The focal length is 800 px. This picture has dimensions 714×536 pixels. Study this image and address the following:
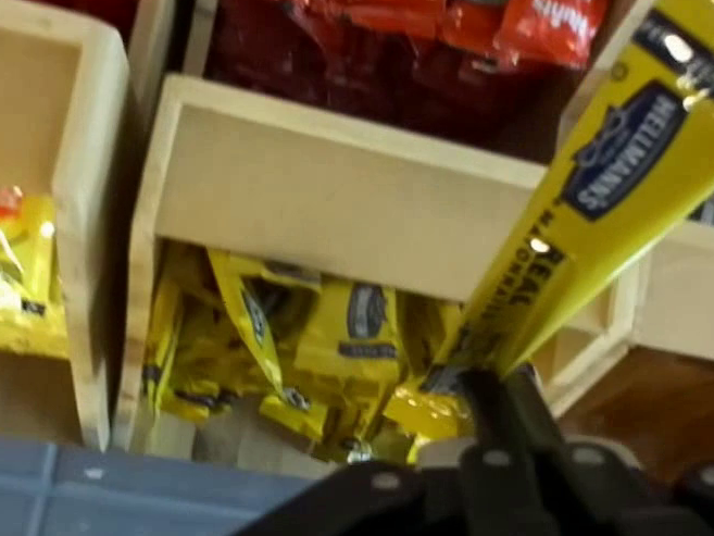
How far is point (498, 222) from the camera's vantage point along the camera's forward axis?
261mm

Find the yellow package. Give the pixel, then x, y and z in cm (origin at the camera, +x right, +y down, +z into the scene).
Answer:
(624, 173), at (4.2, -1.5, 12.7)

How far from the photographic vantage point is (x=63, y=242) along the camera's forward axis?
0.222 m

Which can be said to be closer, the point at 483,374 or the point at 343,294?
the point at 483,374

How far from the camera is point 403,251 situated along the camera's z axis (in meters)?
0.252

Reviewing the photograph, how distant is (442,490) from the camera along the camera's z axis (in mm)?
124

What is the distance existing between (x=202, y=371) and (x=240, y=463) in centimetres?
9.4

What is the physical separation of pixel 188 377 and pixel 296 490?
14.3 centimetres

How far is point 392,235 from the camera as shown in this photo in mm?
252

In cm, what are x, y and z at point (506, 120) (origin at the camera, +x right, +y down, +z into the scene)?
(6.7, -6.6, 36.1)

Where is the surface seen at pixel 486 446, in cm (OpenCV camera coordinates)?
(2.1, 2.9, 12.8)

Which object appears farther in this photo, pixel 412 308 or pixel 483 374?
pixel 412 308

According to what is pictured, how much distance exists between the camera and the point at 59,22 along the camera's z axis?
8.44 inches

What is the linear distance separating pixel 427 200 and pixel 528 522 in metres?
0.165

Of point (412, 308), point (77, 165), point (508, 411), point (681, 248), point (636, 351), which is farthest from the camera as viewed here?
point (636, 351)

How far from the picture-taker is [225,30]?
328 mm

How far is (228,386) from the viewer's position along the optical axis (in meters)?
0.304

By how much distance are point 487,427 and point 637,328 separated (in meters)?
0.159
